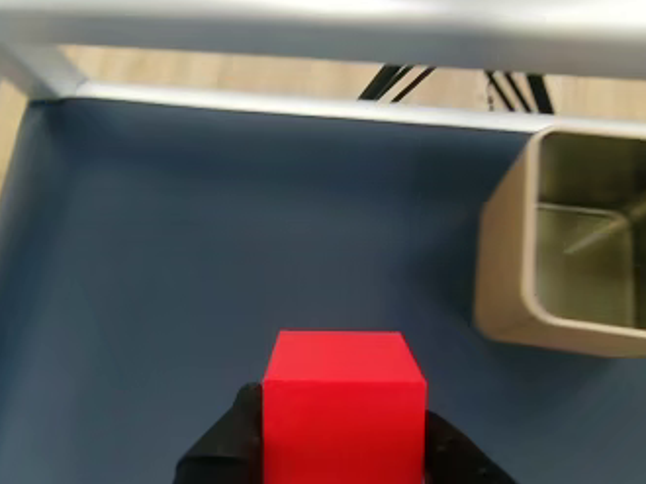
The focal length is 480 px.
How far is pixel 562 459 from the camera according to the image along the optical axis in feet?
0.864

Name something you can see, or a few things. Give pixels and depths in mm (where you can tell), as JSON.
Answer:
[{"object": "red cube", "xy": [343, 434]}, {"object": "container", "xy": [625, 253], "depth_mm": 276}, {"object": "aluminium rail", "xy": [386, 8], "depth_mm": 222}, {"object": "bench", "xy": [190, 273], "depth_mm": 293}]

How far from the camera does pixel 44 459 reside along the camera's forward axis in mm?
281

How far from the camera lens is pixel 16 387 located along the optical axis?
28.8cm

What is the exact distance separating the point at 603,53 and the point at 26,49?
31.2 cm

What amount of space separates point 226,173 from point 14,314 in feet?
0.514

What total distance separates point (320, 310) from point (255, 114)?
0.131 meters

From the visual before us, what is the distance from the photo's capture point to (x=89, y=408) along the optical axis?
11.22 inches

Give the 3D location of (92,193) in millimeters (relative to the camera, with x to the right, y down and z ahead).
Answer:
(-147, -31, 304)

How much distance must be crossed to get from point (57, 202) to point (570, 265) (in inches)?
12.41

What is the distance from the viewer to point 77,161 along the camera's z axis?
1.014 ft

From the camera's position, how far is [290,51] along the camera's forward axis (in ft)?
0.805

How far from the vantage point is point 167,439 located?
0.280 metres

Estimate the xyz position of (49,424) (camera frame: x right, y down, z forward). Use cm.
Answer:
(-16.2, 10.8, 28.4)

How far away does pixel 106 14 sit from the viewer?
0.241 m
